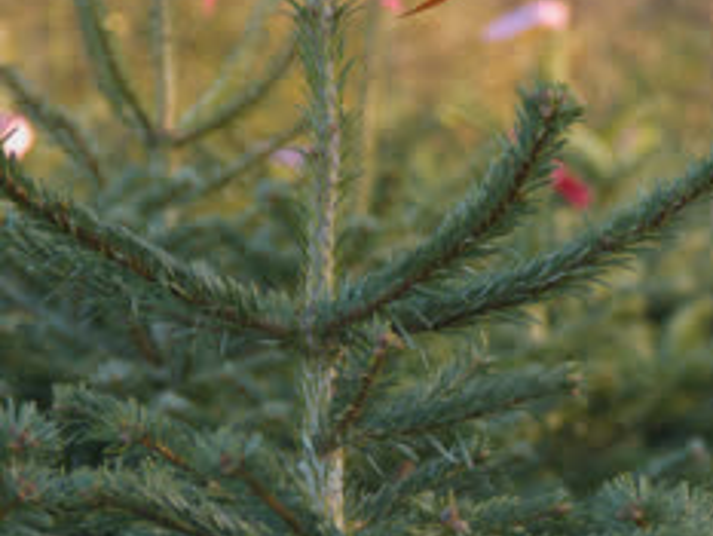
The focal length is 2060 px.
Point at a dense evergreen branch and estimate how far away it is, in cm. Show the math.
Location: (469, 212)
Endpoints: (325, 332), (576, 105)
Apparent size = sqrt((576 - 325)**2 + (332 - 105)**2) = 338 px
True size ~ 15.8 cm
Distance = focal length * true size / apparent size = 2060 * 15.8 / 338 = 96.3 cm
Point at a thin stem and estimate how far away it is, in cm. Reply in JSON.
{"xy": [322, 283], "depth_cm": 106.2}
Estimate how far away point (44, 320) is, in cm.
156.4
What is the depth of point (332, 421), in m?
1.047
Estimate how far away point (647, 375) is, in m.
1.994
